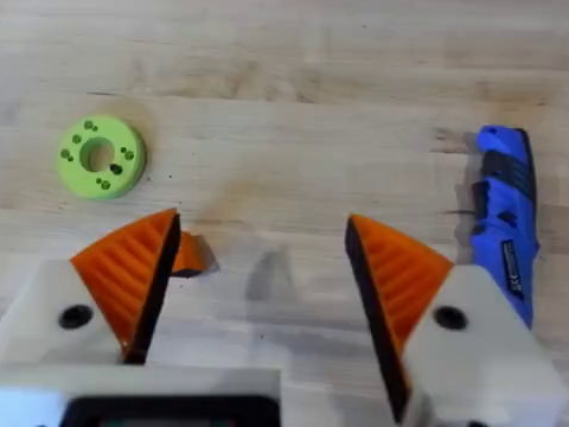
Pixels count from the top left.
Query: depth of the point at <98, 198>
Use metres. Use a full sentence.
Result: Seen from the camera, the point at <98, 198> lies at a depth of 0.445 m.
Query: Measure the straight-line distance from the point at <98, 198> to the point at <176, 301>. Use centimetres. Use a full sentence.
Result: As the crow flies, the point at <98, 198> to the point at <176, 301> is 13.6 cm.
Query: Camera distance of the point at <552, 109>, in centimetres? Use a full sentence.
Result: From the viewpoint of this photo, the point at <552, 109> is 45.9 cm away.
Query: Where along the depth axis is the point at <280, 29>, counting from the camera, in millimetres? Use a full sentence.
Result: The point at <280, 29> sits 482 mm from the camera.
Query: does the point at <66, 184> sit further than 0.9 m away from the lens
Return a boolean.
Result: false
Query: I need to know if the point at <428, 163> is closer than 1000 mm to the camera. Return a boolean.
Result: true
